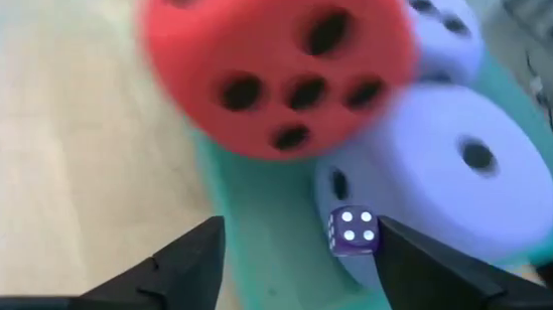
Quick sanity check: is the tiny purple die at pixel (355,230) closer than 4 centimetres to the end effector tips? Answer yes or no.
yes
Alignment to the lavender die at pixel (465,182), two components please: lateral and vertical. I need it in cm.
6.8 centimetres right, then 0.8 centimetres up
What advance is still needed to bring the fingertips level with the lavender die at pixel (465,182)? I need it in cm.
2.3 centimetres
